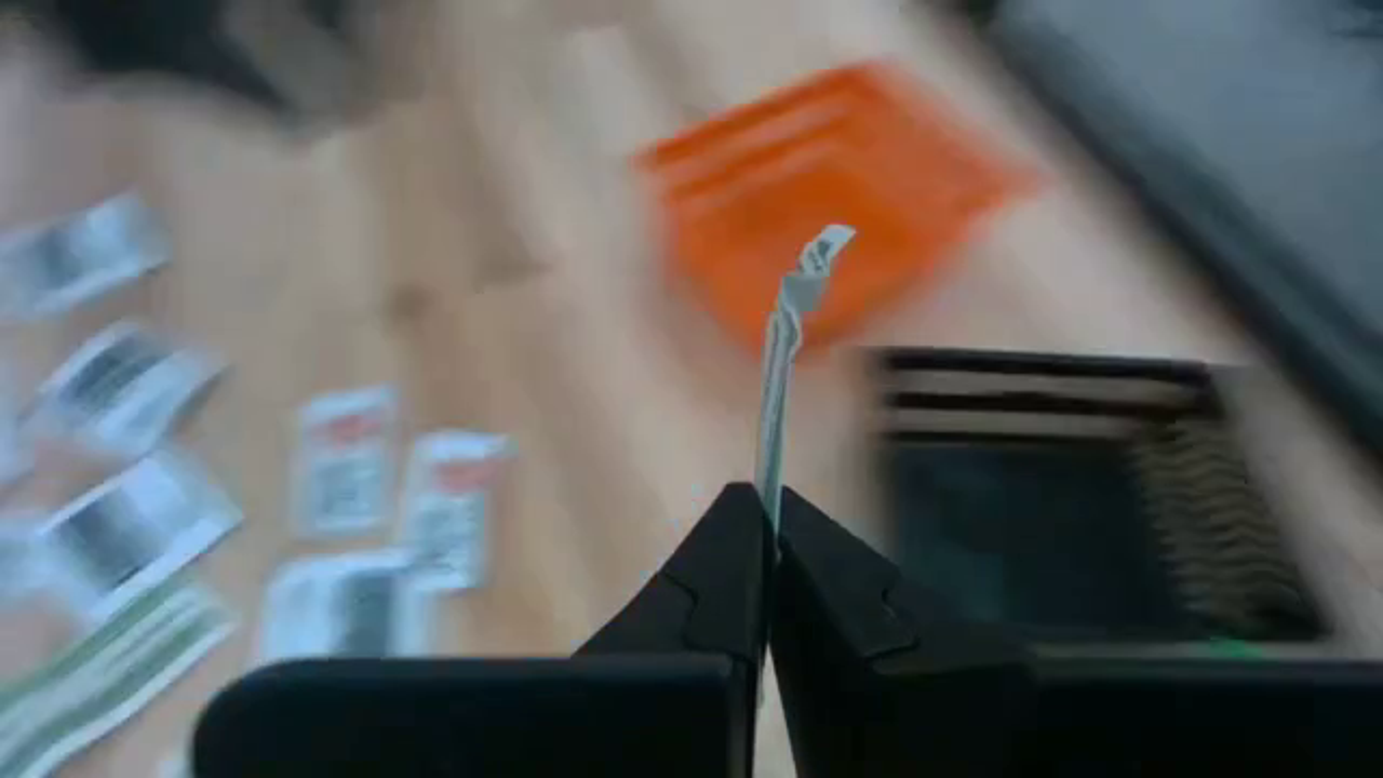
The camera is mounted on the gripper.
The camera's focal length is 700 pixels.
**how wide the white packet located at (342, 467) is?
(A) 3.8 cm
(B) 7.0 cm**
A

**Which has the lower depth value, the green strip located at (165, 655) or the white packet located at (342, 467)?
(A) the white packet
(B) the green strip**
B

**Q: distance between the green strip located at (165, 655) and the white packet located at (342, 467)?
(A) 8.5 cm
(B) 11.9 cm**
A

